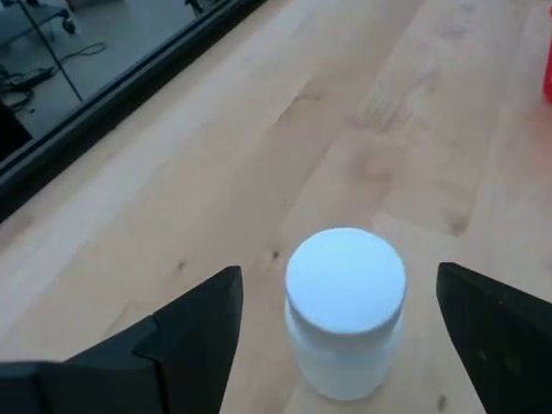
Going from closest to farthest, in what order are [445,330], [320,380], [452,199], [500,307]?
1. [500,307]
2. [320,380]
3. [445,330]
4. [452,199]

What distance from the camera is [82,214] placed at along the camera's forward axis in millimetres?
236

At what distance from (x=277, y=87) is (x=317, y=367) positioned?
0.226m

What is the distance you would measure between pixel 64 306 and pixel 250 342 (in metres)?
0.100

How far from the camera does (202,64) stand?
33.2 centimetres

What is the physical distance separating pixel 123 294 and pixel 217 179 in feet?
0.283

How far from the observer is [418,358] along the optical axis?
155 millimetres

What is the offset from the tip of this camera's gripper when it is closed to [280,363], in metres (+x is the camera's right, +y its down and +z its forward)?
(-0.016, 0.048, 0.054)

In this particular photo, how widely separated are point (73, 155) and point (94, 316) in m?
0.131

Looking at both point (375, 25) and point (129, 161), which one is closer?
point (129, 161)

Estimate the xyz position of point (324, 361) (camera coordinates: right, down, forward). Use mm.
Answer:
(16, 49, 116)

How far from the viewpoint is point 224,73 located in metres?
0.318

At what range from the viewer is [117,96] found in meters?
0.294

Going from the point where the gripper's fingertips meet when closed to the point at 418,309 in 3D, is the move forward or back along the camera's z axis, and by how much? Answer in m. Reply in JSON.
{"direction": "forward", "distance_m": 0.060}

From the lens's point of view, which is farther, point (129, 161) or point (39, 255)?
point (129, 161)

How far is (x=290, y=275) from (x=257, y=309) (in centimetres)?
7.5

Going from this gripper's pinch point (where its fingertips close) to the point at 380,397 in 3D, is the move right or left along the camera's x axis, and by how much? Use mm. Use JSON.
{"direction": "right", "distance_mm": 24}

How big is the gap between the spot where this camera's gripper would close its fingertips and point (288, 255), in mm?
89

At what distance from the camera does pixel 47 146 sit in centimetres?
26.2

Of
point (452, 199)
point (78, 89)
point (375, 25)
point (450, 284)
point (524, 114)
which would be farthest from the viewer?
point (78, 89)

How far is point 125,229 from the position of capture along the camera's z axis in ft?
0.733

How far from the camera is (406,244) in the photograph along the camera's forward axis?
0.625 feet

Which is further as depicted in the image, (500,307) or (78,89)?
(78,89)

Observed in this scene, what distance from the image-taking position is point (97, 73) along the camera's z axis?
1.854 metres

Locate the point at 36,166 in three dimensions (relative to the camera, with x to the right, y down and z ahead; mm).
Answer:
(-158, -27, 257)

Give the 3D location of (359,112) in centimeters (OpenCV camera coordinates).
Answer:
(6.0, -6.8, 26.4)

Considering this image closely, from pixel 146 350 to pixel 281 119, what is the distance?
0.227 meters
